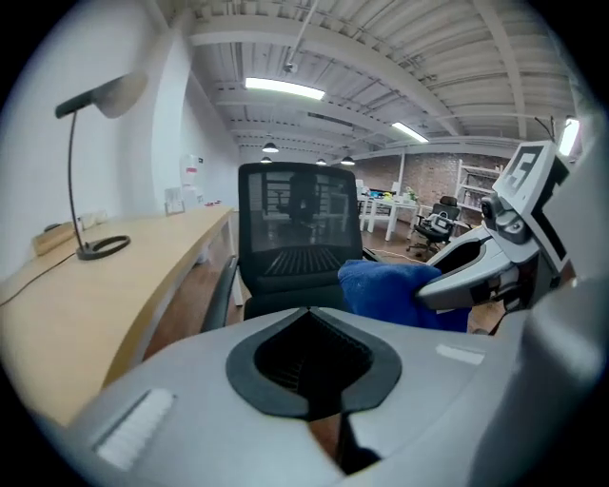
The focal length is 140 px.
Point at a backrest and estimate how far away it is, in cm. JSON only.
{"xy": [299, 221], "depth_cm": 54.4}
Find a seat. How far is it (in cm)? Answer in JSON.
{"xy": [436, 227], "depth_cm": 182.9}
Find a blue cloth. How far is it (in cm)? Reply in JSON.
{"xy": [377, 289], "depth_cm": 14.4}
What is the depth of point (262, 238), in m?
0.501
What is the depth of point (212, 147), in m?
2.577
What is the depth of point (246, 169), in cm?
49.4
